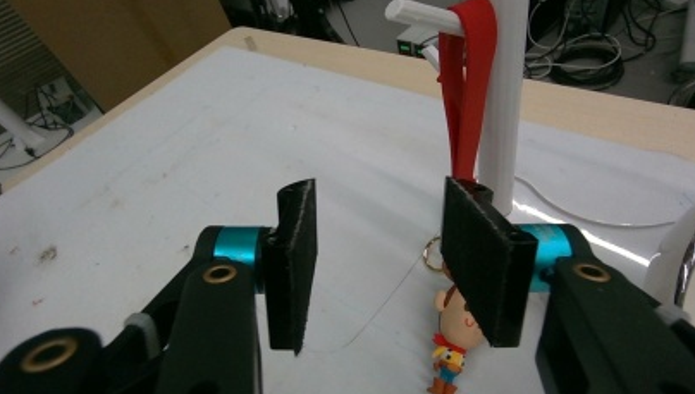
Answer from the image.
Could you estimate how much farther the surface at <532, 83> is from the camera than the white plastic post stand at <503, 85>?
18.6cm
Tell me how much more distant the small cowboy figure charm at <449, 346> is than the surface at <516, 59>.
3.3cm
The red fabric strap at <465, 93> is how far from the camera?
15.3cm
What is the distance between the camera and the surface at <190, 217>?
33.0cm
